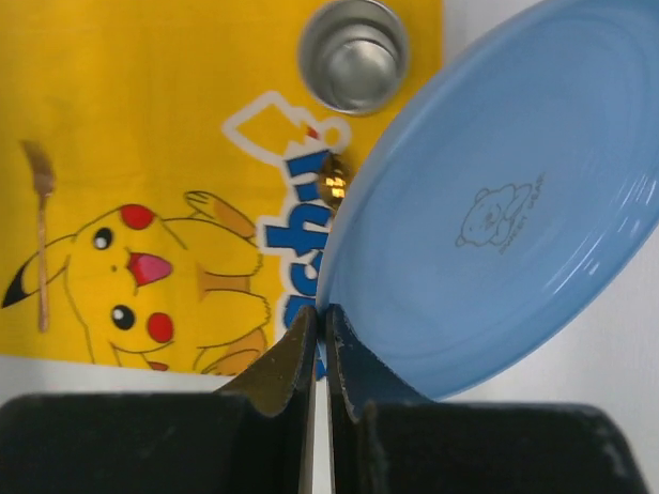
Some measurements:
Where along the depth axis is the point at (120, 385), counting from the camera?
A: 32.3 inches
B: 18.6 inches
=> B
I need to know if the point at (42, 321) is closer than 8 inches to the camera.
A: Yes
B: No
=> B
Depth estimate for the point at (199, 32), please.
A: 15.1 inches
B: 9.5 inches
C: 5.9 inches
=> A
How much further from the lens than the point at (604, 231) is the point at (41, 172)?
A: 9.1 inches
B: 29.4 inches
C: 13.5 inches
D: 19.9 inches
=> A
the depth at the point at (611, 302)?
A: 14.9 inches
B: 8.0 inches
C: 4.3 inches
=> A
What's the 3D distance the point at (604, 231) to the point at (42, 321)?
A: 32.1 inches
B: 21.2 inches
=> B
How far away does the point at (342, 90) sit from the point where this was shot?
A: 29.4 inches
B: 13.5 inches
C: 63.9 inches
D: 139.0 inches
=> B
